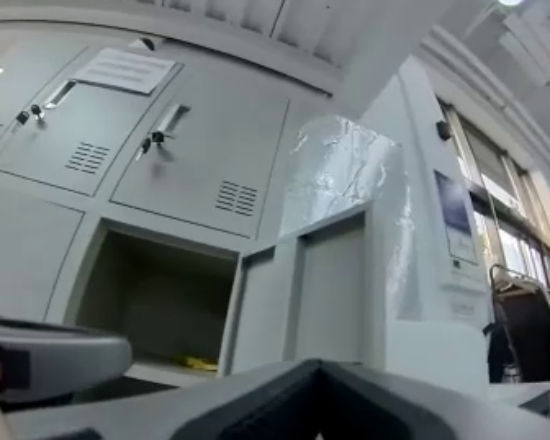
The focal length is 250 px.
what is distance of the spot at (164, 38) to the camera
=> 133 cm
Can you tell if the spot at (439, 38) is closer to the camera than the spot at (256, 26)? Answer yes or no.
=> no
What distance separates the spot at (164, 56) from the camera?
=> 59 cm
